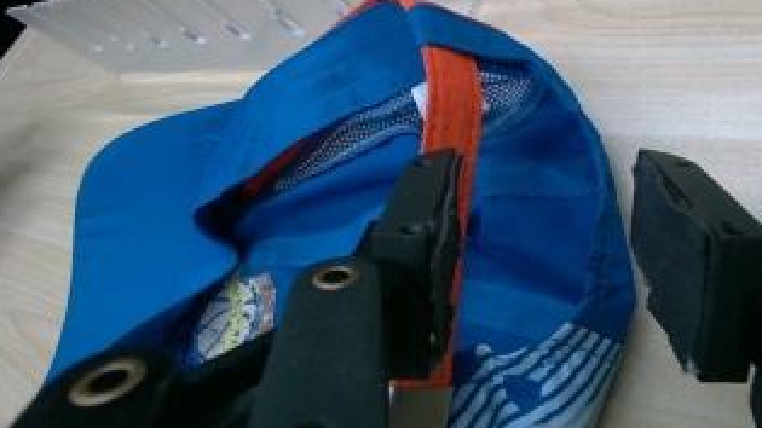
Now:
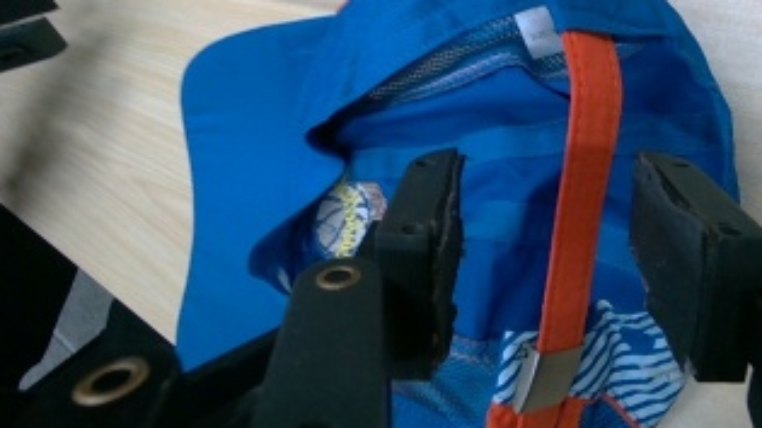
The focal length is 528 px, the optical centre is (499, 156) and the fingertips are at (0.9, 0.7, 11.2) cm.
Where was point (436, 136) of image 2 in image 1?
[334, 220]
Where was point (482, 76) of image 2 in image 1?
[378, 143]
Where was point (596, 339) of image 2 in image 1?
[474, 395]
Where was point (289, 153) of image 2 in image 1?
[178, 240]
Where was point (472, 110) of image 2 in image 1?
[370, 182]
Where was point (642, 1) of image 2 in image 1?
[510, 44]
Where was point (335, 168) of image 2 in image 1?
[228, 259]
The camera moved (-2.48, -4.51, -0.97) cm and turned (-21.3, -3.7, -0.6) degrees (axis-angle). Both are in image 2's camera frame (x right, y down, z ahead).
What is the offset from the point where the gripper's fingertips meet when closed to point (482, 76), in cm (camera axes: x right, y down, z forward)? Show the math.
In image 1: (378, 143)
Lens distortion: small
With the camera's turn undone = (378, 143) rotated by (21.3, 3.7, 0.6) degrees = (407, -65)
Disparity in y = -65 - 76 = -141 px
Pixels from centre = -65 - 156 = -221 px
Depth = (focal length * move down - pixels from centre * move ahead) / disparity = (528 * (-4.51) - (-221) * (-0.97)) / (-141) = (-2381.28 - 214.37) / (-141) = -2595.65 / (-141) = 18.4 cm
Right of the camera = (x - centre x) * depth / focal length = (482 - 499) * 18.4 / 528 = -0.6 cm
Down from the camera = (y - centre y) * depth / focal length = (76 - 156) * 18.4 / 528 = -2.8 cm
Offset = (right, down, depth) - fingertips = (-0.6, -2.8, 18.4) - (0.9, 0.7, 11.2) = (-1.5, -3.5, 7.2) cm
Between the fingers? no
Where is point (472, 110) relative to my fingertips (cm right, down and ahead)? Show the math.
In image 1: (370, 182)
Lens distortion: small
With the camera's turn undone = (370, 182) rotated by (21.3, 3.7, 0.6) degrees = (401, -21)
Disparity in y = -21 - 110 = -131 px
Pixels from centre = -21 - 156 = -177 px
Depth = (focal length * move down - pixels from centre * move ahead) / disparity = (528 * (-4.51) - (-177) * (-0.97)) / (-131) = (-2381.28 - 171.69) / (-131) = -2552.97 / (-131) = 19.5 cm
Right of the camera = (x - centre x) * depth / focal length = (472 - 499) * 19.5 / 528 = -1.0 cm
Down from the camera = (y - centre y) * depth / focal length = (110 - 156) * 19.5 / 528 = -1.7 cm
Offset = (right, down, depth) - fingertips = (-1.0, -1.7, 19.5) - (0.9, 0.7, 11.2) = (-1.9, -2.4, 8.3) cm
Between the fingers? no
